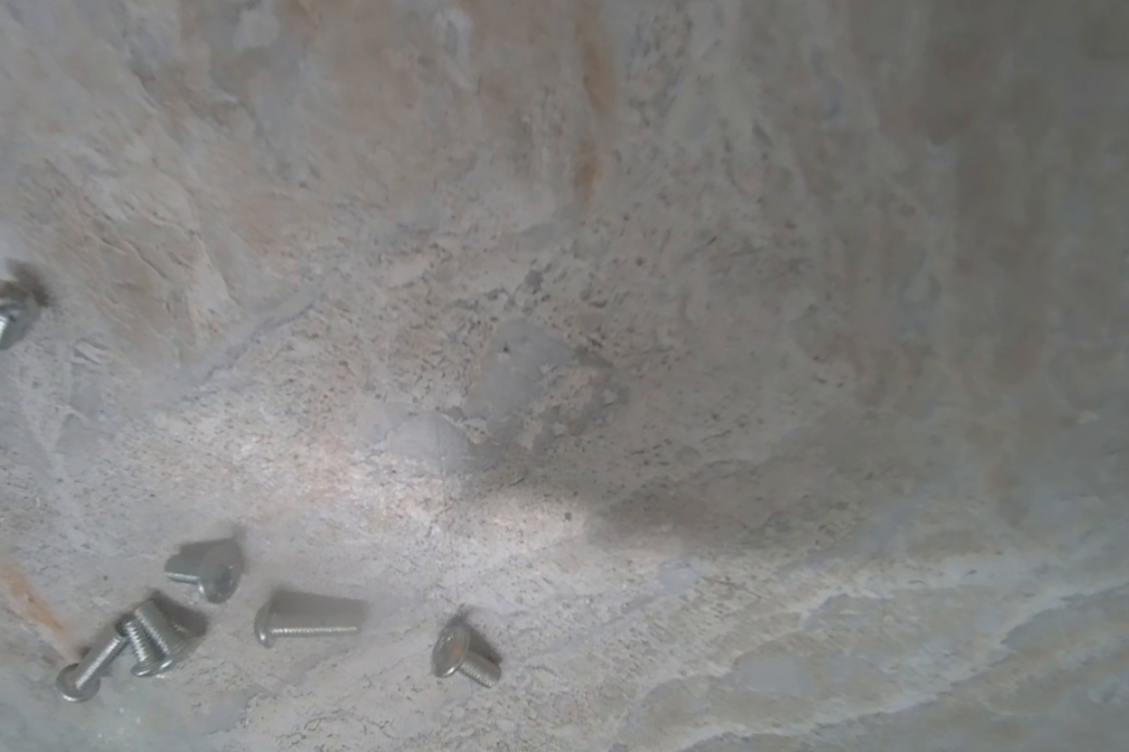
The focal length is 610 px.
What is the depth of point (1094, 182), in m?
0.097
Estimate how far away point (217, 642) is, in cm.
15.2
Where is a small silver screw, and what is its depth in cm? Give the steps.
Pixel: (6, 298)
Edges: (9, 280), (9, 348)
Size in pixels = 348 − 280 = 68 px
True size ≈ 1.3 cm
Distance = focal length × true size ÷ size in pixels = 610 × 1.3 ÷ 68 = 11.7 cm
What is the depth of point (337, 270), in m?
0.114
